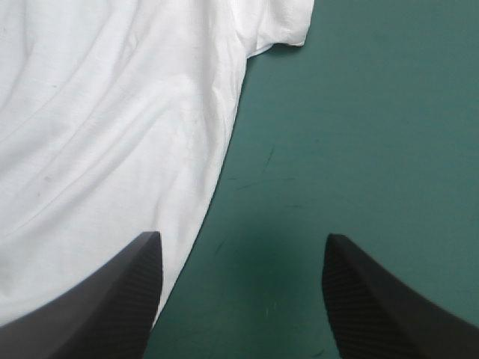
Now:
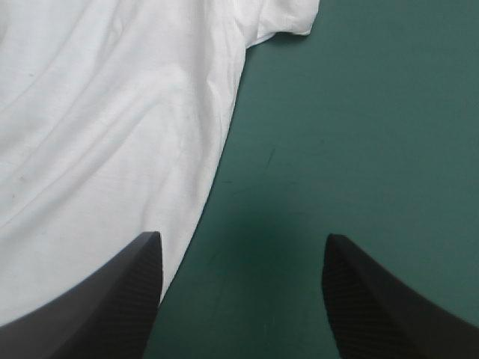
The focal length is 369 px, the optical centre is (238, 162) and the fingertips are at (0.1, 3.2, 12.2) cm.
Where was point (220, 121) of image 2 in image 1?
[224, 123]
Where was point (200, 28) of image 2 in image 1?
[206, 41]
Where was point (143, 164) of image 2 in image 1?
[155, 164]
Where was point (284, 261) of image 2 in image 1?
[285, 253]
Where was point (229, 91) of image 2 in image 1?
[232, 96]
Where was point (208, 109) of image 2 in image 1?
[213, 113]
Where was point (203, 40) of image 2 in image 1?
[208, 51]
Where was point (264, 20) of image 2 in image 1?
[262, 33]
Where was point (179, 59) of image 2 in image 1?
[186, 70]
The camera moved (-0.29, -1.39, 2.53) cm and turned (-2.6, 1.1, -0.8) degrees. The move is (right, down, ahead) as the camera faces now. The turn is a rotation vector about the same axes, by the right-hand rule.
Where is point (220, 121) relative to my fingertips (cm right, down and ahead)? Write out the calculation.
Match in image 1: (224, 123)
Lens distortion: small
With the camera's turn undone = (224, 123) rotated by (2.6, -1.1, 0.8) degrees = (217, 106)
Shift in y = 106 − 121 = -15 px
Pixels from centre = 106 − 162 = -56 px
Depth = (focal length × move down − pixels from centre × move ahead) / shift = (369 × (-1.39) − (-56) × 2.53) / (-15) = (-512.91 − (-141.68)) / (-15) = -371.23 / (-15) = 24.7 cm
Right of the camera = (x − centre x) × depth / focal length = (220 − 238) × 24.7 / 369 = -1.2 cm
Down from the camera = (y − centre y) × depth / focal length = (121 − 162) × 24.7 / 369 = -2.7 cm
Offset = (right, down, depth) − fingertips = (-1.2, -2.7, 24.7) − (0.1, 3.2, 12.2) = (-1.3, -5.9, 12.5) cm
Would the fingertips close on that exact spot? no
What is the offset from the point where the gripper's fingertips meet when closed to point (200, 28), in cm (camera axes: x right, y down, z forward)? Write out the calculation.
Match in image 1: (206, 41)
Lens distortion: small
With the camera's turn undone = (206, 41) rotated by (2.6, -1.1, 0.8) degrees = (200, 21)
Shift in y = 21 − 28 = -7 px, too small to triangulate
Estimated depth ≈ 26.4 cm
Right of the camera = (x − centre x) × depth / focal length = (200 − 238) × 26.4 / 369 = -2.7 cm
Down from the camera = (y − centre y) × depth / focal length = (28 − 162) × 26.4 / 369 = -9.6 cm
Offset = (right, down, depth) − fingertips = (-2.7, -9.6, 26.4) − (0.1, 3.2, 12.2) = (-2.8, -12.8, 14.2) cm
Would the fingertips close on that exact spot? no
